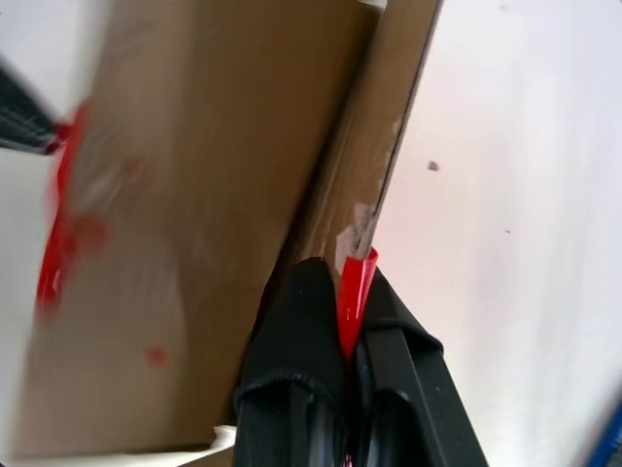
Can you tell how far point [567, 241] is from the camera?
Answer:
21.0 cm
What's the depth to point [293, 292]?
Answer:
6.9 cm
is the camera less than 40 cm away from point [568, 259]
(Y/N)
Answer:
Y
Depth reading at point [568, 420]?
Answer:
20.9 cm
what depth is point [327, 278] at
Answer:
7.3 cm
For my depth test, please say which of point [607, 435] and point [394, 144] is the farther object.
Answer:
Point [607, 435]
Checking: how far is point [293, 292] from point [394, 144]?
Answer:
3.2 cm
